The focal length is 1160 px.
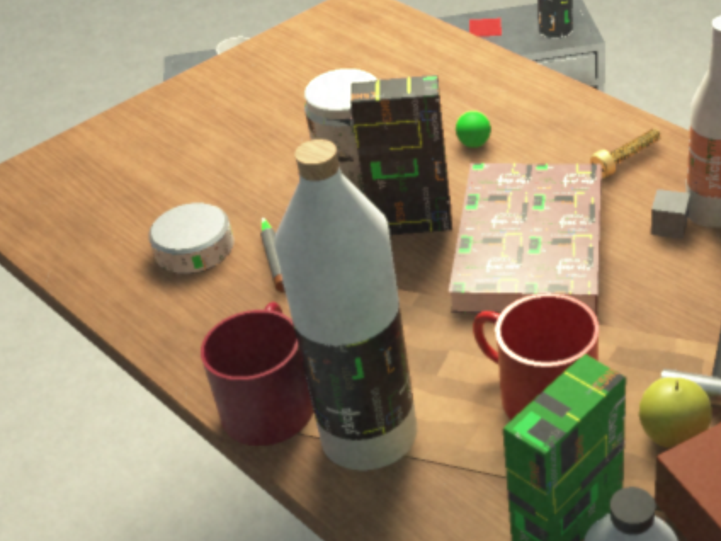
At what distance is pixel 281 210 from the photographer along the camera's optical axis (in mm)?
1333

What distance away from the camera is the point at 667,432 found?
0.964 metres

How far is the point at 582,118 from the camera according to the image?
139.7 centimetres

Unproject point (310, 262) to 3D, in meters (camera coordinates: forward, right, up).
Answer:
(0.880, -0.037, 0.006)

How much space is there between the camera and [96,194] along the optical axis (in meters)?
1.399

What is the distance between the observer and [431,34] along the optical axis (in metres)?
1.590

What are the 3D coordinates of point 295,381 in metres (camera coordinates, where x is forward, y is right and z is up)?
(1.040, -0.057, -0.098)

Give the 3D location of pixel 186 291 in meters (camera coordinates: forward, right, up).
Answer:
(1.247, -0.180, -0.022)

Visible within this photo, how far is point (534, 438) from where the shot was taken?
2.591 feet

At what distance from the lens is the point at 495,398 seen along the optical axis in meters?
1.070

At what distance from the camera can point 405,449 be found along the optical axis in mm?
1034

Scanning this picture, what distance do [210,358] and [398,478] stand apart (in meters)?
0.201

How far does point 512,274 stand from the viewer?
1153 millimetres
